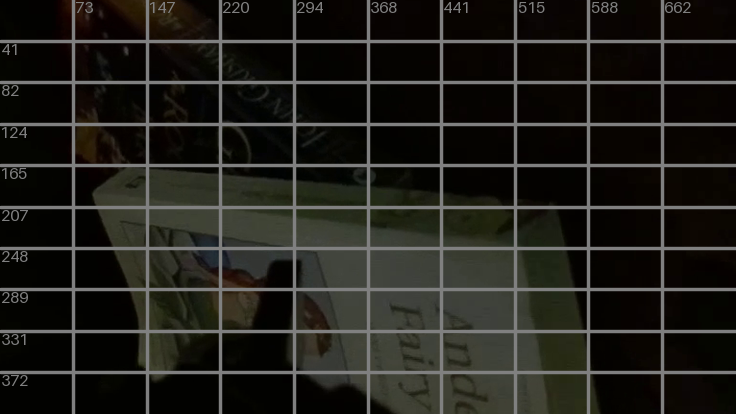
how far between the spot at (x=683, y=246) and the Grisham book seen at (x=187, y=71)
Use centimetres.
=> 18.9 cm
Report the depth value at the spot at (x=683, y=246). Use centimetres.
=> Maybe 19.7 cm.
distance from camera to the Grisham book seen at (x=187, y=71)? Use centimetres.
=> It's 27.7 cm away.
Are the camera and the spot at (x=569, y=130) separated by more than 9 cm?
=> yes
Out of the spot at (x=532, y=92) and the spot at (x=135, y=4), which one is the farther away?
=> That's the spot at (x=135, y=4).
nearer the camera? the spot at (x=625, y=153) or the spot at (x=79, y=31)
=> The spot at (x=625, y=153) is in front.
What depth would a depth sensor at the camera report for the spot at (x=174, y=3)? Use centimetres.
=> Somewhere near 30.0 cm.
